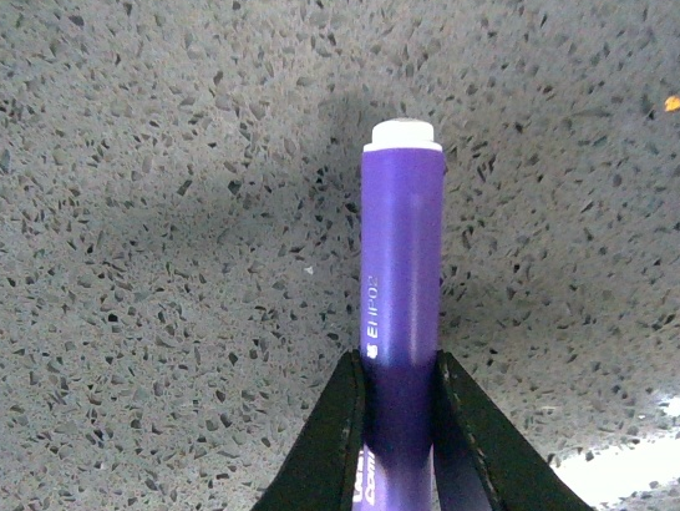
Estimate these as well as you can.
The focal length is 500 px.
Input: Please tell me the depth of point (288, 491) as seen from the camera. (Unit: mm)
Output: around 62 mm
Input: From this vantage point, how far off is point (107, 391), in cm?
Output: around 11.6 cm
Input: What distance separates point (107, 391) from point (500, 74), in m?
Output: around 0.114 m
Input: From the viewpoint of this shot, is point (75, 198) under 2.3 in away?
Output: no
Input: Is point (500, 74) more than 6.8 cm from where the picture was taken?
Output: yes
